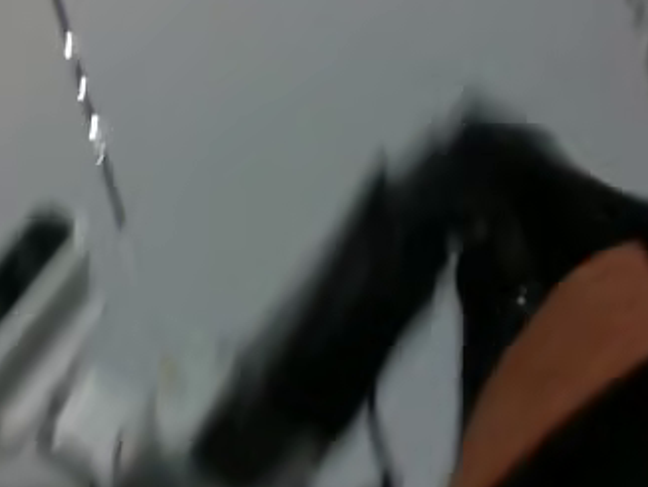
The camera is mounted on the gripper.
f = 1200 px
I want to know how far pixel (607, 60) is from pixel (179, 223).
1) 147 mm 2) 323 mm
2
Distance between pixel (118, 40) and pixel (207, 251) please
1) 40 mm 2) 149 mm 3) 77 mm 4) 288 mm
2
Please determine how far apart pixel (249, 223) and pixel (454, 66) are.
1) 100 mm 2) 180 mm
2
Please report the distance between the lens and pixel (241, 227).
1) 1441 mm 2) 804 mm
2
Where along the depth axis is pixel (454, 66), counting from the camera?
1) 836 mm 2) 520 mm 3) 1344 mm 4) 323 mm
1
